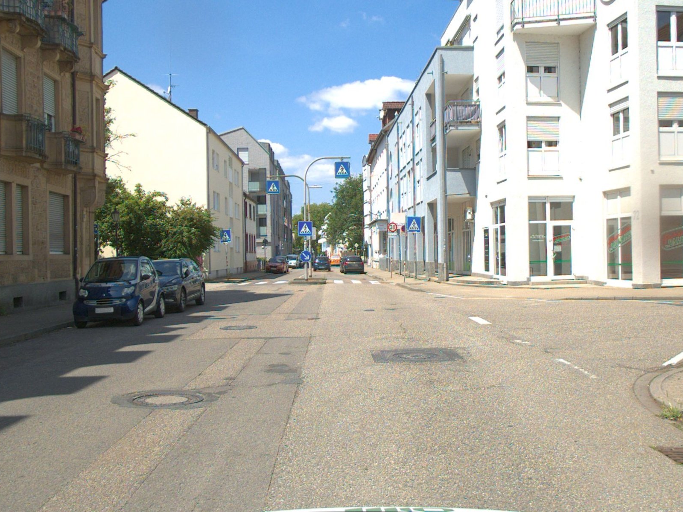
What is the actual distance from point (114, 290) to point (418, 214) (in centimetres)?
2629

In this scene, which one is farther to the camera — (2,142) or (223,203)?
(223,203)

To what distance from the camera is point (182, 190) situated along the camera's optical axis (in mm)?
45564

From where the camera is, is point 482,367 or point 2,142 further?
point 2,142

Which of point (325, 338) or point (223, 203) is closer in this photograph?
point (325, 338)

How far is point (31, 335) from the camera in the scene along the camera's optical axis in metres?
14.2

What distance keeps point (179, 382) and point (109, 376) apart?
1412mm

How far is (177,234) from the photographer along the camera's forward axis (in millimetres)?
41186

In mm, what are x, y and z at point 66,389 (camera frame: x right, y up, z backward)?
(-3282, -1517, -8351)

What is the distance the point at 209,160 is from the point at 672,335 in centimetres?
3892

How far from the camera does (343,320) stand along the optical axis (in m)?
15.4

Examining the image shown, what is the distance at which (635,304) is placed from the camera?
17347 millimetres

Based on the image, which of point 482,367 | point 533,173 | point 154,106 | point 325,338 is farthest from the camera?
point 154,106

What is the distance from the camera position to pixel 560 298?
2055cm

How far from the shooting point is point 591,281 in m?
26.4

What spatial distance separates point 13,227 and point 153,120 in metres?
28.2

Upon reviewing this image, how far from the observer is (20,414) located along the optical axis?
23.0ft

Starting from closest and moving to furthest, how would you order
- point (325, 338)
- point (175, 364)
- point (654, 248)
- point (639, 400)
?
point (639, 400) → point (175, 364) → point (325, 338) → point (654, 248)

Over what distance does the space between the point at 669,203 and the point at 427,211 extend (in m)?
15.1

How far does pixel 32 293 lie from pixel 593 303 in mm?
15376

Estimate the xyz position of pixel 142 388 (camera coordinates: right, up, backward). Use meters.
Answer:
(-2.34, -1.49, -8.20)

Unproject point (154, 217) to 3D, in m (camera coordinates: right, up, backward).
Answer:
(-11.31, 2.22, -42.00)

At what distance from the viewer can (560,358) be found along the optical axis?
31.8ft
